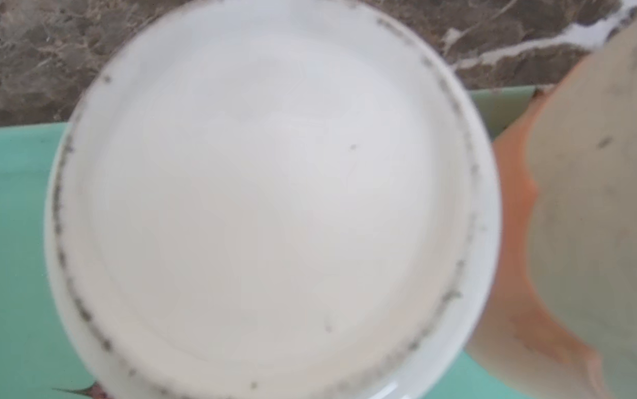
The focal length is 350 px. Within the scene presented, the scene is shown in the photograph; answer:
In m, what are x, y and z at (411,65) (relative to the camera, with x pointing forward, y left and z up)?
(0.064, -0.016, 0.021)

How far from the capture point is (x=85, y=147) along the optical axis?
0.06 meters

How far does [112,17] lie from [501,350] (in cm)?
21.0

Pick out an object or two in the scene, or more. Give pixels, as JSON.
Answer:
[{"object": "white mug", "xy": [266, 202]}]

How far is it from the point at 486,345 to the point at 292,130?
0.09 metres

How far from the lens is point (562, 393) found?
84 mm

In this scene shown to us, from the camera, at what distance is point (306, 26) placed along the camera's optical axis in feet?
0.22

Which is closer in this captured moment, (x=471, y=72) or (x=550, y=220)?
(x=550, y=220)

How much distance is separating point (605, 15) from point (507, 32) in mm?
42

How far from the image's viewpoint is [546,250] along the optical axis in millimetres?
69

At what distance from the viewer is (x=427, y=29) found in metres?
0.17

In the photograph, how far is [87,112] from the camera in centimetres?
6.0

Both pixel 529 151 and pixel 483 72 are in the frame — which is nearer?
pixel 529 151

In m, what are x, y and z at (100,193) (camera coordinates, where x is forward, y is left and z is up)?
(0.057, 0.038, 0.001)

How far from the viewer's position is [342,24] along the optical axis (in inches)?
2.59

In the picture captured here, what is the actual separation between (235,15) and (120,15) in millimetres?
144

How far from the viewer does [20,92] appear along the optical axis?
6.20 inches
